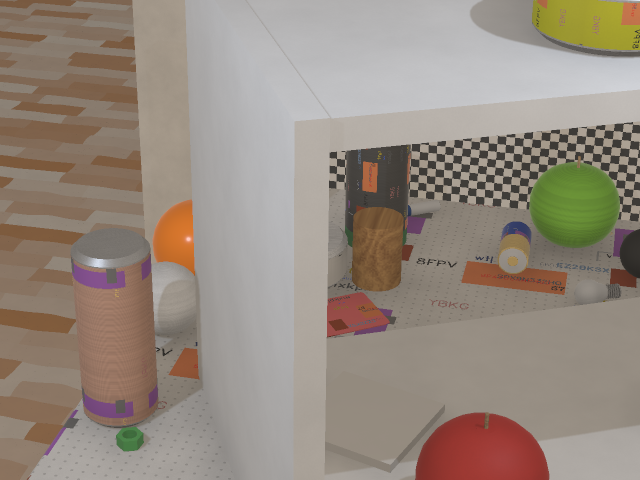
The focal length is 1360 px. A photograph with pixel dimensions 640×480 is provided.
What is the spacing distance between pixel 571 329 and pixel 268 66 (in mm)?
450

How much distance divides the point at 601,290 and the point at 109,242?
1.360 ft

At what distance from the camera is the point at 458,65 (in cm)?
68.8

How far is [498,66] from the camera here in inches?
27.06

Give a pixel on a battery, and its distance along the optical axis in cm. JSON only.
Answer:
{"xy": [514, 247], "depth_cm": 114.3}

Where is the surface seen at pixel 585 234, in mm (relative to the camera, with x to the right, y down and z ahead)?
(227, -5, 1164)

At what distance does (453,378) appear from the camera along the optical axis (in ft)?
3.22

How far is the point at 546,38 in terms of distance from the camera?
72.3 cm

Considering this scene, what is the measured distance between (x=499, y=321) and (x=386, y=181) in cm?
17.3

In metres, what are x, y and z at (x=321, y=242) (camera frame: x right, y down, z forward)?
(0.001, 0.001, 0.652)

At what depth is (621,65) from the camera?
2.266 ft

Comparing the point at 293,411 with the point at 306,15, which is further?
the point at 306,15

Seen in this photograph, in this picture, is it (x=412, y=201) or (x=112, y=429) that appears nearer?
(x=112, y=429)

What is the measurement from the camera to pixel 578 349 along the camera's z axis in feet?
3.34

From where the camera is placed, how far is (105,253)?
89.7 cm

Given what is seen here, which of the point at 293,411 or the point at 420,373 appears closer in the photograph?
the point at 293,411

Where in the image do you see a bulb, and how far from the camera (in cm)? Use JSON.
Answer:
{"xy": [595, 292], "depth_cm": 109.3}

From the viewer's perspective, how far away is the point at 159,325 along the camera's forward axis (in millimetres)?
1036

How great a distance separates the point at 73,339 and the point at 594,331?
1.75 metres
